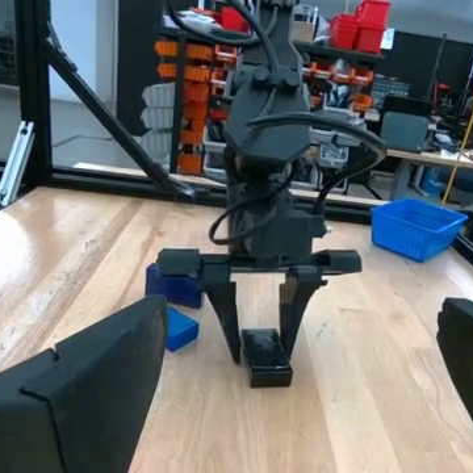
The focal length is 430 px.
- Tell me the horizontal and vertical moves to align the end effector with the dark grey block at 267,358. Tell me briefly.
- 0.4 cm to the left and 16.7 cm down.
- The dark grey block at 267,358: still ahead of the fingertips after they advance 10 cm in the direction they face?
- Yes
